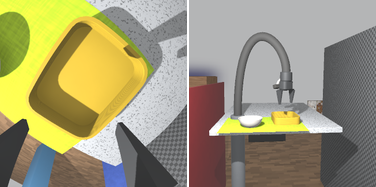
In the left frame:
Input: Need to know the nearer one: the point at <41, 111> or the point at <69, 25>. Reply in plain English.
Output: Pretty sure it's the point at <69, 25>.
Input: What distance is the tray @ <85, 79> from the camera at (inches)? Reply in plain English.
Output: Depth: 8 inches.
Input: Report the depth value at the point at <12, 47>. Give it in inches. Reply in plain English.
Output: Roughly 6 inches.
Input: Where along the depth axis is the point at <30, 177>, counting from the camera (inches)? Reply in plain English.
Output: 31 inches or so.
